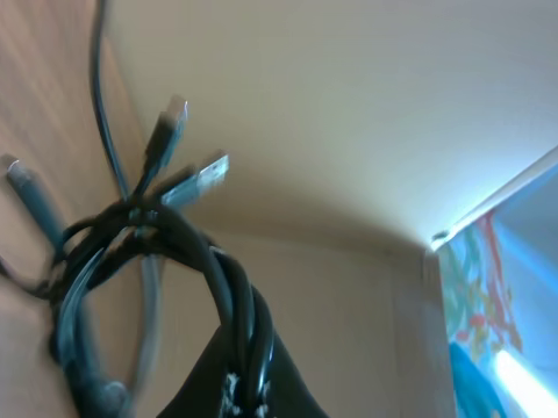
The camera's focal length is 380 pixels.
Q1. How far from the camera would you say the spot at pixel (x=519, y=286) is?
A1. about 283.1 centimeters

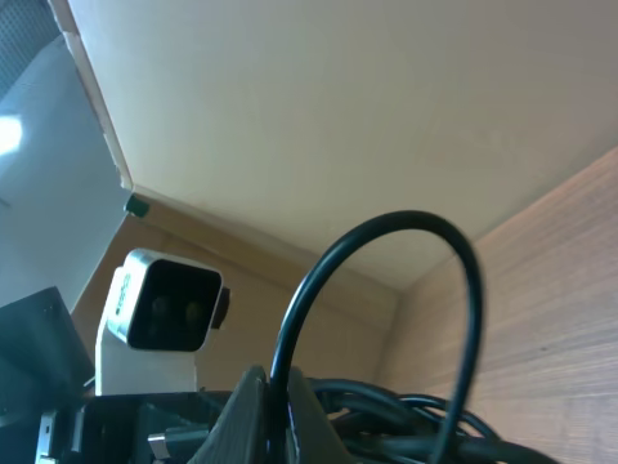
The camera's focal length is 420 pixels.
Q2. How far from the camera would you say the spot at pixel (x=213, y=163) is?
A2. about 86.3 centimeters

